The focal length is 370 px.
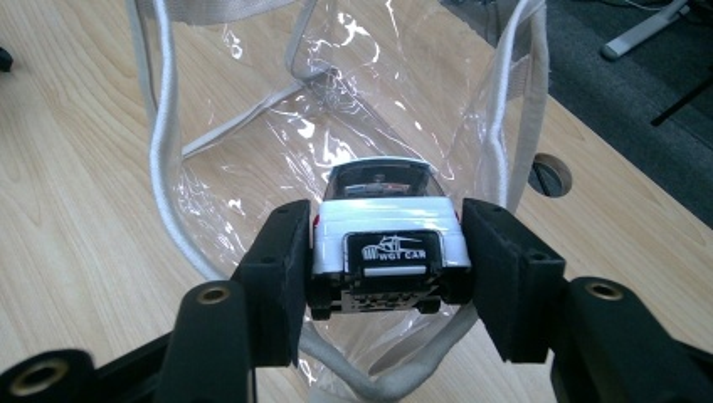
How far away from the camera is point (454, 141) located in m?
0.355

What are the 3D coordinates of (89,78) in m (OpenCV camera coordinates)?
(-0.256, -0.119, 0.350)

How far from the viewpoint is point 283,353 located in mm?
73

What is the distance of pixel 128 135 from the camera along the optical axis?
12.93 inches

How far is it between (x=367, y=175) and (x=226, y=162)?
23.0 centimetres

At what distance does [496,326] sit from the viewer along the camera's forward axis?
81 millimetres

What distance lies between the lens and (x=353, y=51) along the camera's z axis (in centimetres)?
38.5

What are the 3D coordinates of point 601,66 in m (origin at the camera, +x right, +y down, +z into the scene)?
(0.873, -0.481, 1.290)

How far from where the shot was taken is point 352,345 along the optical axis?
10.79 inches

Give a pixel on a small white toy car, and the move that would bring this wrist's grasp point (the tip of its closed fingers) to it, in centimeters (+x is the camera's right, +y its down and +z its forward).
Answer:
[387, 230], offset (-0.1, 0.1, -1.8)

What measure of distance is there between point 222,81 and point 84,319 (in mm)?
236

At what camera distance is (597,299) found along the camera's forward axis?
6.3cm

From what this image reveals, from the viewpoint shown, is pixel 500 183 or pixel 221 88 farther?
pixel 221 88

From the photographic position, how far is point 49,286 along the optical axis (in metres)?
0.273

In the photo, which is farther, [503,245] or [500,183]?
[500,183]

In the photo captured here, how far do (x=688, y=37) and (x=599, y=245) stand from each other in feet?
5.376

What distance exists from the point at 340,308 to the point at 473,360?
22.6cm

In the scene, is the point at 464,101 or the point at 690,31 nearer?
the point at 464,101
